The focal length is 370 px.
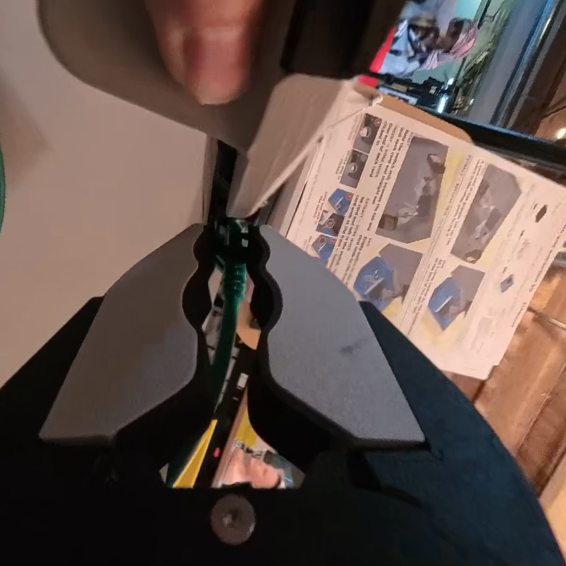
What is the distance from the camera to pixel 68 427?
0.062 m

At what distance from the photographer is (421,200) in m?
0.491

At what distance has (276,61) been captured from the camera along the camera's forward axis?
66 millimetres

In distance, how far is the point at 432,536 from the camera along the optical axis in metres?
0.054

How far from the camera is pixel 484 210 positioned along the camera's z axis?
1.746 ft

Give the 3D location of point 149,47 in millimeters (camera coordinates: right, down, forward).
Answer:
(-26, -45, 66)

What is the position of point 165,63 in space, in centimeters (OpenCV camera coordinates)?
(-2.2, -4.1, 6.4)

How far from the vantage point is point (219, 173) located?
4.50 inches

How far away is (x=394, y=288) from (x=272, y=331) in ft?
1.507

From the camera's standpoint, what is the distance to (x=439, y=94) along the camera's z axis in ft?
4.888

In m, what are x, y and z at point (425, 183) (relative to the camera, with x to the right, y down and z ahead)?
(0.171, -0.126, 0.485)

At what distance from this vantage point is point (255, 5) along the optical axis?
0.058m

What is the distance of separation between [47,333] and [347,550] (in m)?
0.257

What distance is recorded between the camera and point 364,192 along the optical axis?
46.1 cm
